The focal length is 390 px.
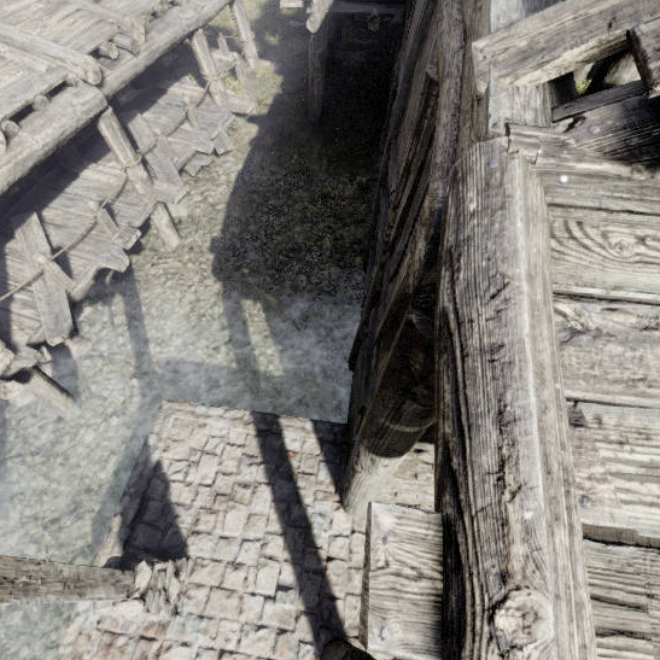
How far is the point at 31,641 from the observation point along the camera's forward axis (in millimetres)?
6447

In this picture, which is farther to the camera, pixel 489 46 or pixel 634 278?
pixel 489 46

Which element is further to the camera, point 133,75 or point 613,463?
point 133,75

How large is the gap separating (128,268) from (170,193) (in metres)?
2.49

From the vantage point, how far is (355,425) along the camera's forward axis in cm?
567

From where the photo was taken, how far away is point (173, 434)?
6.80 meters

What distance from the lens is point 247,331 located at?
9.20 m

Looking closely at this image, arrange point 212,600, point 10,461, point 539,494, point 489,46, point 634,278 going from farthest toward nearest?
point 10,461 → point 212,600 → point 489,46 → point 634,278 → point 539,494

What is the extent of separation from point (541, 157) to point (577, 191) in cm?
20

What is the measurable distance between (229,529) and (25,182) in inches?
336

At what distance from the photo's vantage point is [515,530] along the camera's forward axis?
1060 millimetres

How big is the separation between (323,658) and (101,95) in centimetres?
968

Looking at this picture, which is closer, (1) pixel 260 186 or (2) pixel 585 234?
(2) pixel 585 234

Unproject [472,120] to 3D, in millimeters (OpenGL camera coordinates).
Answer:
(698, 1029, -1887)

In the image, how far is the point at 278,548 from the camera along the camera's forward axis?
19.3 feet

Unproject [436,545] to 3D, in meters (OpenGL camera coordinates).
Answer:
(0.33, -0.68, -1.21)

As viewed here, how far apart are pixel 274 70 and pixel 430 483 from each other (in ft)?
42.0

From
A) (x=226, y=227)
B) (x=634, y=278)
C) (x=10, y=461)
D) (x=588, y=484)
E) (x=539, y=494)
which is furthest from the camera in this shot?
(x=226, y=227)

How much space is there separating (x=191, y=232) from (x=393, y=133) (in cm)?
647

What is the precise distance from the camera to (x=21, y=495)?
24.5ft

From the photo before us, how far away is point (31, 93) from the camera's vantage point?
21.0 ft

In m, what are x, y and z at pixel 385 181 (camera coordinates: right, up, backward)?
(0.98, 2.62, -6.82)

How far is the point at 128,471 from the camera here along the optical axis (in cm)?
774
